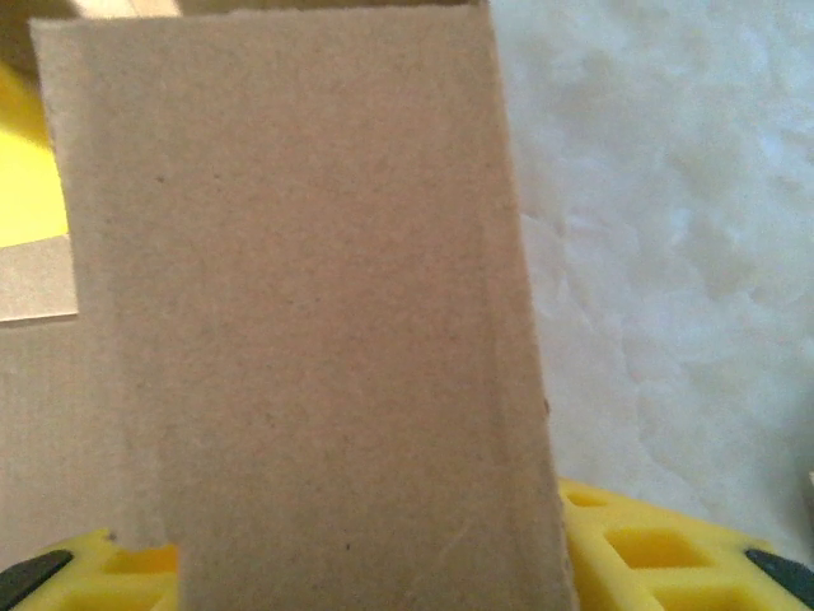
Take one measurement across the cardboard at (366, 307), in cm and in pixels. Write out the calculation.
True size ≈ 4.6 cm
Endpoints: (82, 341), (528, 289)
Size in pixels = sqrt((528 - 82)^2 + (341 - 289)^2) = 449 px
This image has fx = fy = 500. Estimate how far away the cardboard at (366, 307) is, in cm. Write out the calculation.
Depth = focal length * true size / size in pixels = 500 * 4.6 / 449 = 5.1 cm
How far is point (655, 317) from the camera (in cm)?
20.6
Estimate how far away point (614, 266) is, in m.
0.208
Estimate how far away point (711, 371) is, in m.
0.204
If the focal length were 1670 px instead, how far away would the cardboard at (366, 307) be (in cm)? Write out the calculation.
Depth = focal length * true size / size in pixels = 1670 * 4.6 / 449 = 17.1 cm
